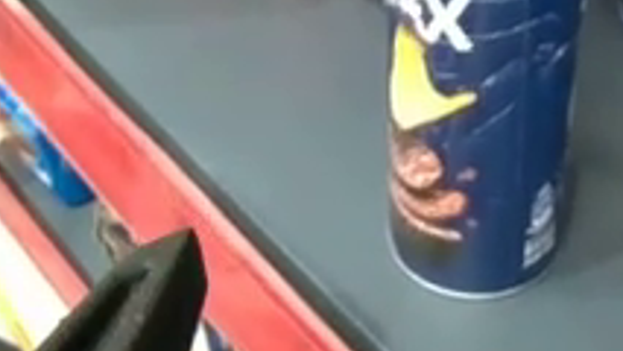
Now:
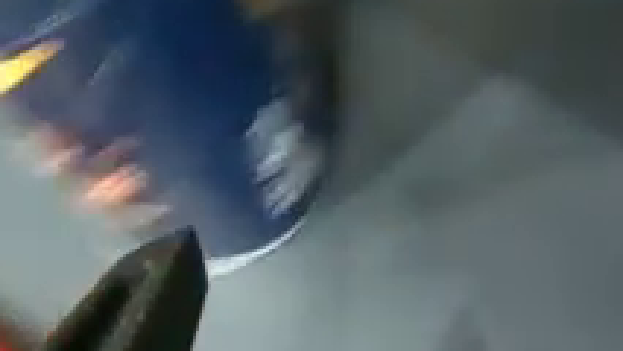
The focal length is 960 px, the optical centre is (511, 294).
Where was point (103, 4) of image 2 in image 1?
[510, 81]
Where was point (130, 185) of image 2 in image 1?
[450, 210]
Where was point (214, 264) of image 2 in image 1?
[464, 293]
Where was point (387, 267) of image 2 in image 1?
[577, 323]
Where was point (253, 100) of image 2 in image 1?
[543, 175]
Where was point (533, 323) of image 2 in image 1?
out of view
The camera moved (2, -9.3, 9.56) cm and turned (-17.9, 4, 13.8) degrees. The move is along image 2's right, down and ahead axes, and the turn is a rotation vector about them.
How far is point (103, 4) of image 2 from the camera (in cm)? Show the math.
In image 1: (510, 81)
Lens distortion: small
With the camera's turn undone = (510, 81) rotated by (17.9, -4, -13.8) degrees = (341, -252)
Shift in y = -252 - 4 = -256 px
Pixels from centre = -252 - 294 = -546 px
Depth = (focal length × move down - pixels from centre × move ahead) / shift = (960 × (-9.3) - (-546) × 9.56) / (-256) = (-8928 - (-5219.76)) / (-256) = -3708.24 / (-256) = 14.5 cm
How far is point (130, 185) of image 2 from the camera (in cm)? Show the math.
In image 1: (450, 210)
Lens distortion: small
With the camera's turn undone = (450, 210) rotated by (17.9, -4, -13.8) degrees = (317, -83)
Shift in y = -83 - 185 = -268 px
Pixels from centre = -83 - 294 = -377 px
Depth = (focal length × move down - pixels from centre × move ahead) / shift = (960 × (-9.3) - (-377) × 9.56) / (-268) = (-8928 - (-3604.12)) / (-268) = -5323.88 / (-268) = 19.9 cm
